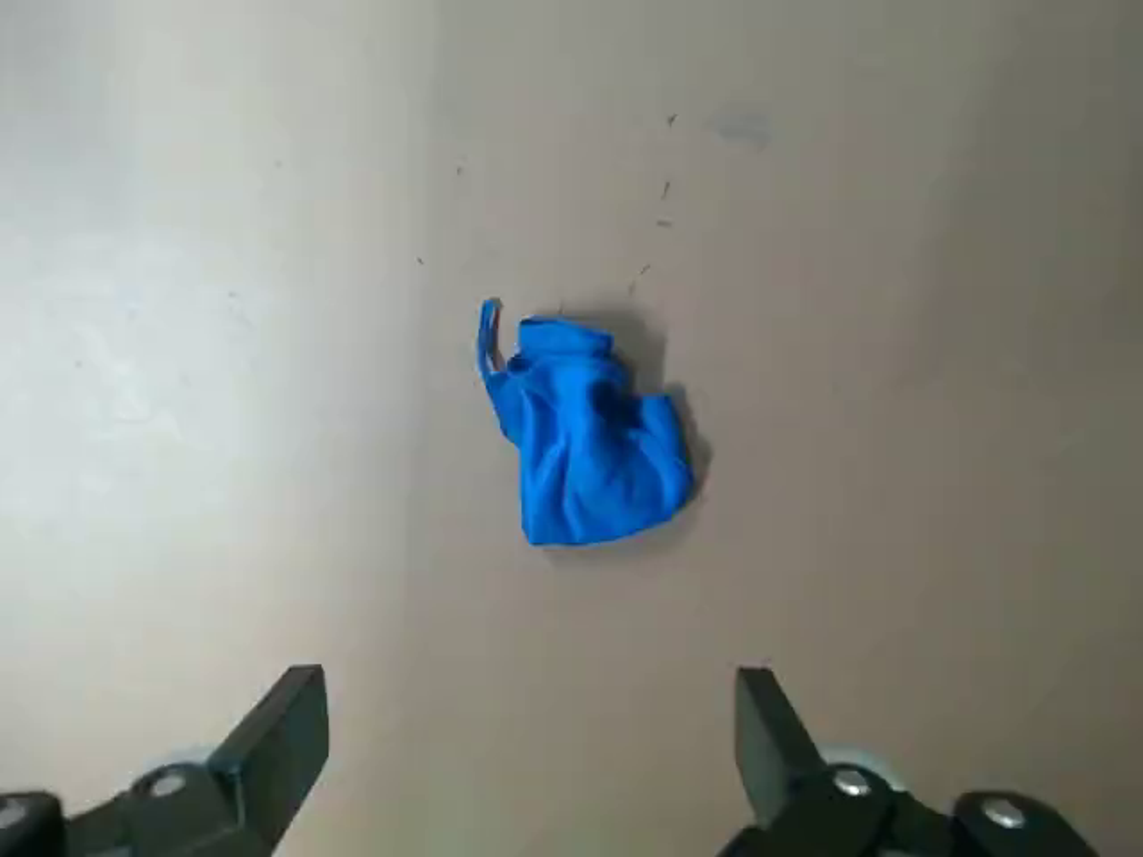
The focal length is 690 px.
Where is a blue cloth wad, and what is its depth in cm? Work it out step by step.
Pixel: (588, 456)
Edge pixels: (557, 316), (620, 537)
Apparent span = sqrt((620 - 557)**2 + (537 - 316)**2) = 230 px
True span ~ 14.2 cm
Distance from the camera = focal length * true span / apparent span = 690 * 14.2 / 230 = 42.6 cm
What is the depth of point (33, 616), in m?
0.48
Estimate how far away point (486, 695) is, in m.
0.50
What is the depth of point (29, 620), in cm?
47.7
